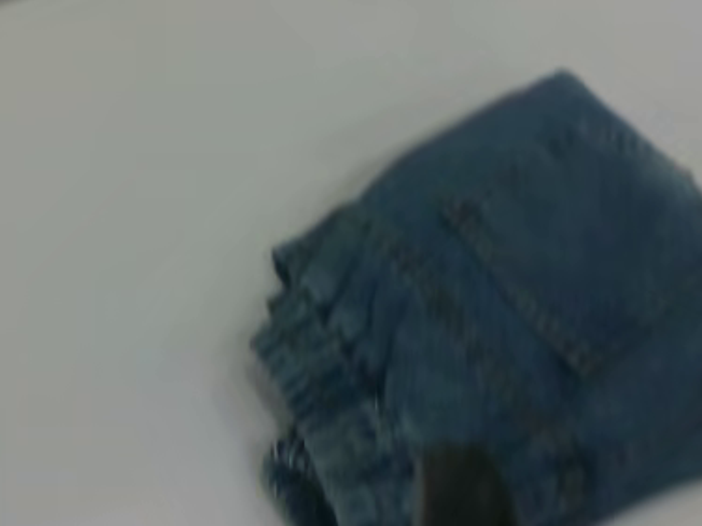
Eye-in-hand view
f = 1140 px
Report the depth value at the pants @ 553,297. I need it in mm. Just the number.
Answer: 599
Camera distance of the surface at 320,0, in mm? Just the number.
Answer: 753
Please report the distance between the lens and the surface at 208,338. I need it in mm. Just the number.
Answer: 607
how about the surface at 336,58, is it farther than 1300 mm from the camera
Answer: No.
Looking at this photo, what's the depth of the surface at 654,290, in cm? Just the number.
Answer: 60.4
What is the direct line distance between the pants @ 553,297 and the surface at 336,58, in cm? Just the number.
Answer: 22.6
